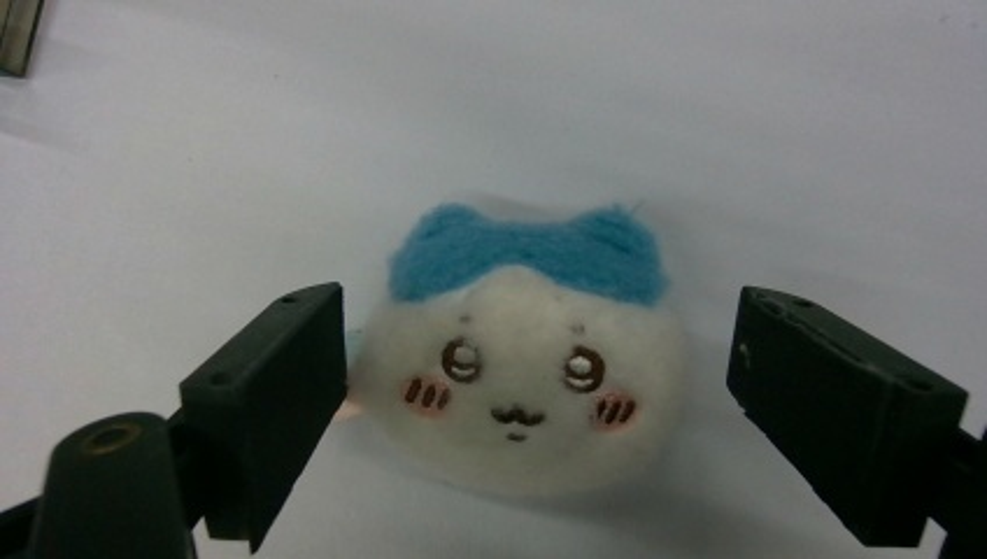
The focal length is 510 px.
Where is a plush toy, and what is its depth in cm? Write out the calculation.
Position in the image: (515, 376)
Edge pixels: (514, 492), (519, 222)
Apparent size = sqrt((519 - 514)^2 + (492 - 222)^2) = 270 px
True size ≈ 4.8 cm
Distance from the camera = focal length * true size / apparent size = 510 * 4.8 / 270 = 9.1 cm
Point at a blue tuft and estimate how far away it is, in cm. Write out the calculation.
Position in the image: (594, 250)
Edge pixels: (399, 253), (657, 256)
Apparent size = sqrt((657 - 399)^2 + (256 - 253)^2) = 258 px
True size ≈ 4.7 cm
Distance from the camera = focal length * true size / apparent size = 510 * 4.7 / 258 = 9.3 cm
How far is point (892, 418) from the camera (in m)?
0.059
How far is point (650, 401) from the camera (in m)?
0.087
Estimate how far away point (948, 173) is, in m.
0.115
